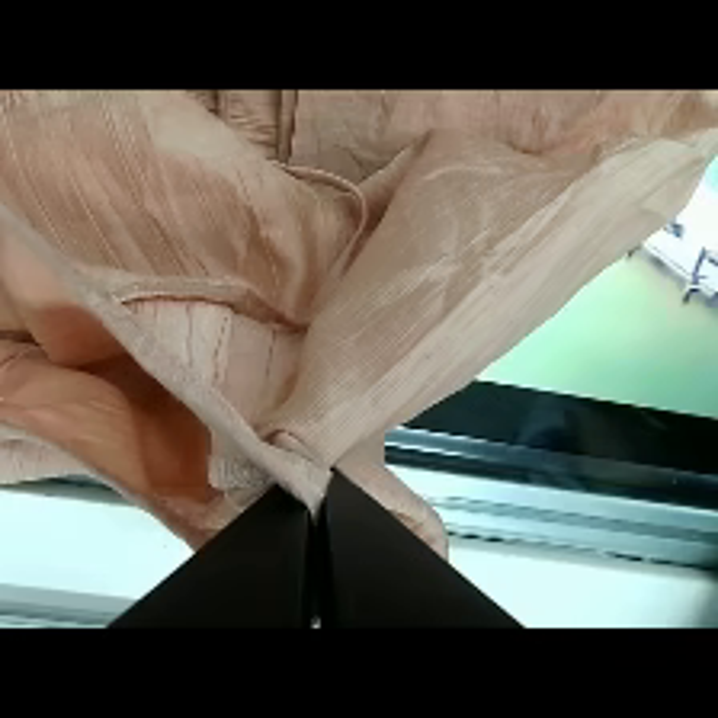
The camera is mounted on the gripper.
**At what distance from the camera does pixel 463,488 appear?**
16.8 inches

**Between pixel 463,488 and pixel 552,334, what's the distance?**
4.0 inches

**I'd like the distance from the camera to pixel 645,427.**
16.9 inches

